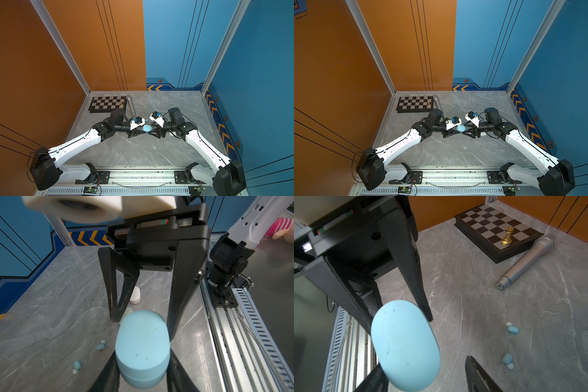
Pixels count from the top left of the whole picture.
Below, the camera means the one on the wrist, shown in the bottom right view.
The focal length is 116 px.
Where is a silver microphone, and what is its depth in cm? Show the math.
Pixel: (525, 258)
Opposite edges: (495, 285), (550, 238)
Apparent size = sqrt((550 - 495)^2 + (285 - 238)^2) = 72 px
Actual size ≈ 21.1 cm
Distance from the camera = focal length * actual size / apparent size = 116 * 21.1 / 72 = 34.0 cm
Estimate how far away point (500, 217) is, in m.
0.464
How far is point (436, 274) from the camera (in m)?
0.423
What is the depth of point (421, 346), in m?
0.075
